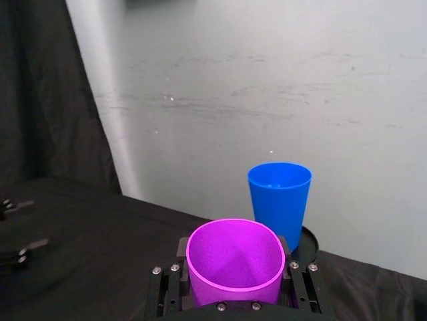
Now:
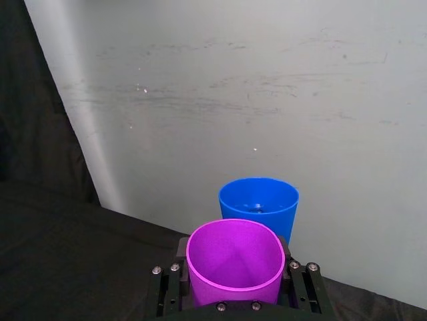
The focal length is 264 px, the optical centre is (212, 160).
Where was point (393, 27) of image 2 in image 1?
[395, 43]
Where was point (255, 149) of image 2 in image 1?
[271, 151]
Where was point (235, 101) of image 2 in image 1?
[253, 108]
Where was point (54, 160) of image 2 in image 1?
[87, 161]
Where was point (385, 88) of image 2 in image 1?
[389, 96]
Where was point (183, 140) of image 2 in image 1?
[205, 144]
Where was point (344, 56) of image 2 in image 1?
[352, 68]
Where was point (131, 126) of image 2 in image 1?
[156, 131]
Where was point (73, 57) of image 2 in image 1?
[107, 69]
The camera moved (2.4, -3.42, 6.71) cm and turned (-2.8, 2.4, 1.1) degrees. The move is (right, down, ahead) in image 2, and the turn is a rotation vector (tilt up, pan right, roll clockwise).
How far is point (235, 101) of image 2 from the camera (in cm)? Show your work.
Match in image 1: (253, 108)
Lens distortion: small
Without the rotation = (253, 108) rotated by (2.8, -2.4, -1.1) degrees = (241, 94)
Parallax in y = 94 - 101 = -7 px, too small to triangulate
Estimated depth ≈ 62.4 cm
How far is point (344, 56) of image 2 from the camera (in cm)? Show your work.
Match in image 1: (352, 68)
Lens distortion: small
Without the rotation = (352, 68) rotated by (2.8, -2.4, -1.1) degrees = (339, 53)
Parallax in x = 339 - 344 = -5 px, too small to triangulate
Estimated depth ≈ 48.6 cm
